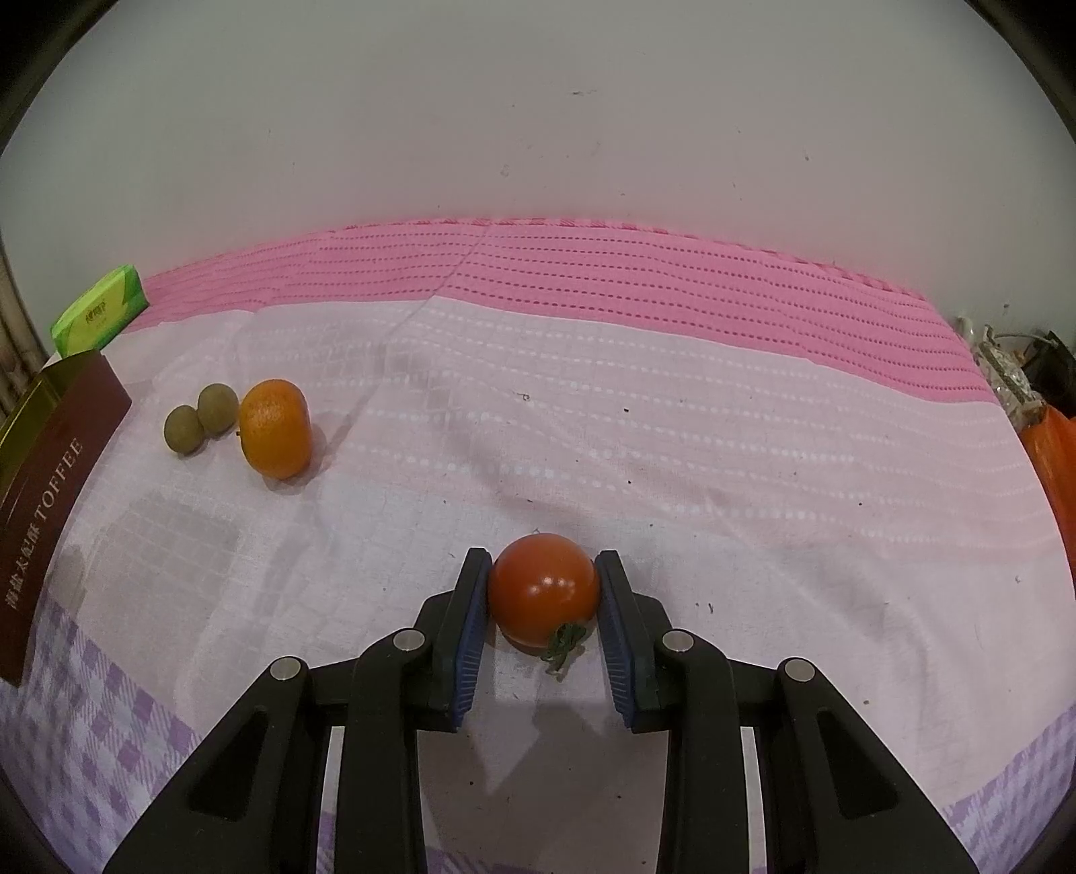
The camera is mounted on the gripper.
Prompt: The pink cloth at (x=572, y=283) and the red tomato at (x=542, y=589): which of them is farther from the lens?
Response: The pink cloth

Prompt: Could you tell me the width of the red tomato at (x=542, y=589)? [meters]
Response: 0.03 meters

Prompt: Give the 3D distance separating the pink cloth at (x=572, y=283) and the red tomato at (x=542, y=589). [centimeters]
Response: 21 centimeters

